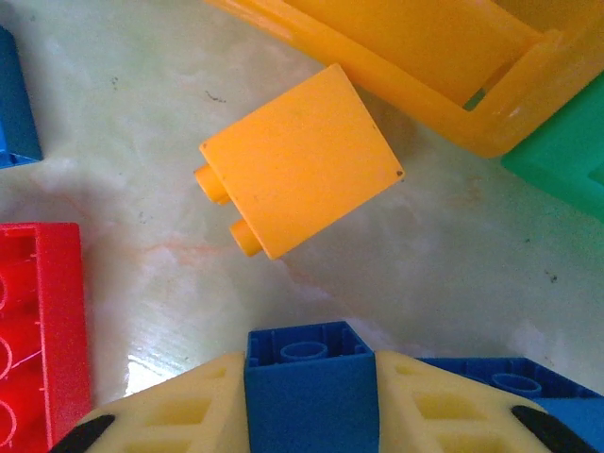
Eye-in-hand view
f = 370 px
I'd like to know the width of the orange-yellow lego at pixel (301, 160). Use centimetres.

Approx. 3.8 cm

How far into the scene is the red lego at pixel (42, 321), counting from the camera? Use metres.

Approx. 0.087 m

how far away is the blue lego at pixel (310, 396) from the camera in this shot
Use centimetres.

Approx. 8.4 cm

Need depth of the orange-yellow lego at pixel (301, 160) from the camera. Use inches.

Approx. 3.4 in

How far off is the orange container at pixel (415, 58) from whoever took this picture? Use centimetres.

Approx. 8.3 cm

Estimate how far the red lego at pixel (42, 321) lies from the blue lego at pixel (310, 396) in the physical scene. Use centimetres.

Approx. 6.6 cm

